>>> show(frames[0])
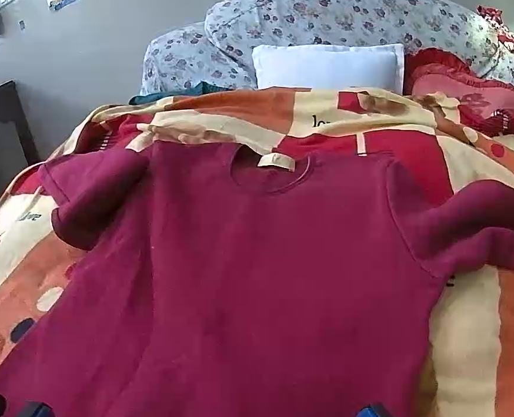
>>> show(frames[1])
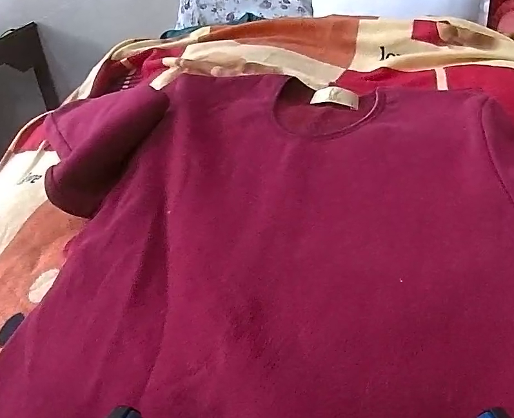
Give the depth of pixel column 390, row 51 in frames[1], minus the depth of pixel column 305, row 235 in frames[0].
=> 178 millimetres
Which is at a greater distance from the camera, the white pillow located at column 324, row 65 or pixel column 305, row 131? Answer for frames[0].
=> The white pillow located at column 324, row 65
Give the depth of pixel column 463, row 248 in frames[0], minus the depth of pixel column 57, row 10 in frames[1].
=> -1185 millimetres
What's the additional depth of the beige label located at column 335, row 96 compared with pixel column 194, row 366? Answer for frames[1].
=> 174 millimetres
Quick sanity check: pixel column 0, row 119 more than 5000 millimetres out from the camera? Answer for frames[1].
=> No
